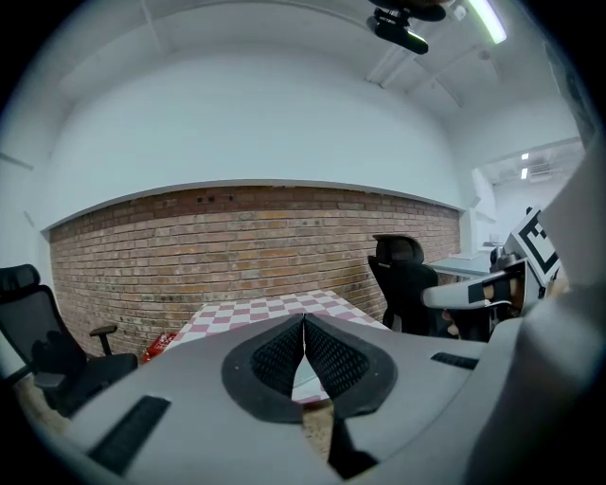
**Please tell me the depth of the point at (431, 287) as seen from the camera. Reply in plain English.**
Depth: 495 mm.

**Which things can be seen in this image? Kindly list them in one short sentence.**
The image contains a gripper, black office chairs, a table with a checkered covering, a brick and white wall, and ceiling lights.

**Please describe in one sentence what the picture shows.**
The picture shows a wide-angle view from a gripper with dark fingers facing a table with a checkered covering, with black office chairs nearby and a brick and white wall behind.

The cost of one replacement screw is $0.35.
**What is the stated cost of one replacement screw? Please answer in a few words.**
$0.35 per screw

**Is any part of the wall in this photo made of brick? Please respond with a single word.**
Yes

